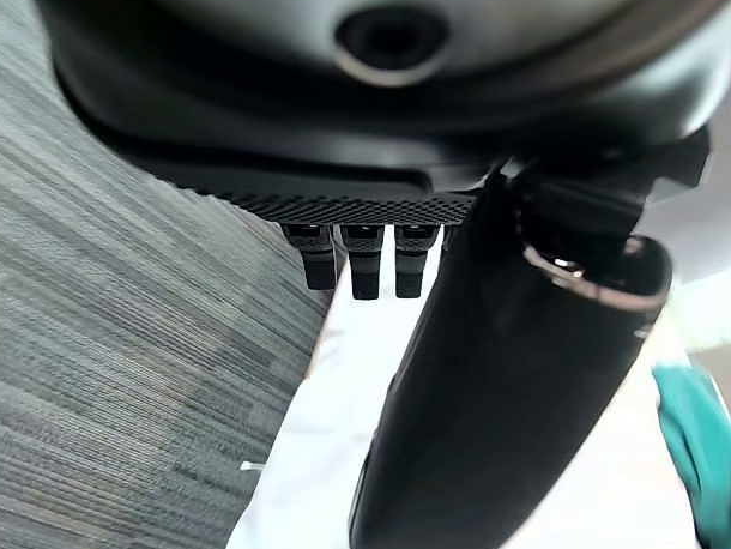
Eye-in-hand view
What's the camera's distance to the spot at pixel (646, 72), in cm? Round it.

4 cm

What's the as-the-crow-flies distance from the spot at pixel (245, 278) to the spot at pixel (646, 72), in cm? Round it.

84 cm

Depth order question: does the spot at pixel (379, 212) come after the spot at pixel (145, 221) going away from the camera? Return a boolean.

false

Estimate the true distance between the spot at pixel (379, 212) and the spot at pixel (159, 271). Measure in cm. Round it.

72 cm

